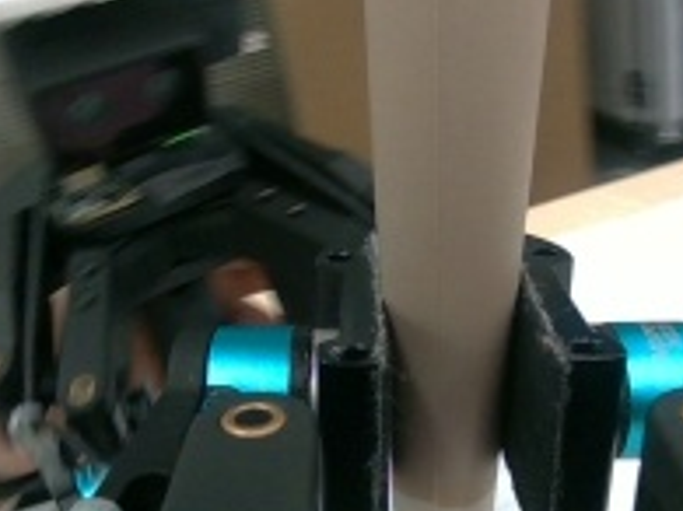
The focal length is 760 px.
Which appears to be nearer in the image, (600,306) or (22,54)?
(22,54)

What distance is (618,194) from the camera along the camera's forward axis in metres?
0.623

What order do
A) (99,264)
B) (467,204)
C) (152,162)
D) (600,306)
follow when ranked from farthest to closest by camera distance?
(600,306), (152,162), (99,264), (467,204)

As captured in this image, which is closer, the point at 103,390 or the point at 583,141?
the point at 103,390

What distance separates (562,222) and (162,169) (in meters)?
0.456

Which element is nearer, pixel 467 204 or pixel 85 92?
pixel 467 204

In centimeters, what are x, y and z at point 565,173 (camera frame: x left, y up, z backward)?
(-58.3, 21.4, -197.3)

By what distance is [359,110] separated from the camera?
1743 millimetres

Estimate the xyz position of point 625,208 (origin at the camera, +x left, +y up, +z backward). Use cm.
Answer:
(-22.4, 3.7, -59.9)

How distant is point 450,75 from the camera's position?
68 millimetres

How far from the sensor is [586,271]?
0.516 m

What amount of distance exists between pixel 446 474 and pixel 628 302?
414mm

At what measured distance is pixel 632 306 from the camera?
46.6 cm

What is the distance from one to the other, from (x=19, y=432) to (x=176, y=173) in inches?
2.98

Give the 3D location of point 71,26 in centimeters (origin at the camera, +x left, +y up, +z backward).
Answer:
(6.5, 5.5, -18.5)

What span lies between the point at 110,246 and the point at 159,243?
12 mm

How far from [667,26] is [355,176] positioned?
2028 mm

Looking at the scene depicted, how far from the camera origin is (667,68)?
1.986 m

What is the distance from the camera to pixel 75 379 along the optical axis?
148 millimetres

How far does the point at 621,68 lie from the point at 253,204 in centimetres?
220.9

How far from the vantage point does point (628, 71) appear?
2142 mm

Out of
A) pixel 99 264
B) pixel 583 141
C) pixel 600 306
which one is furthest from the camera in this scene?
pixel 583 141

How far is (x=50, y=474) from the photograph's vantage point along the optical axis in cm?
15.3
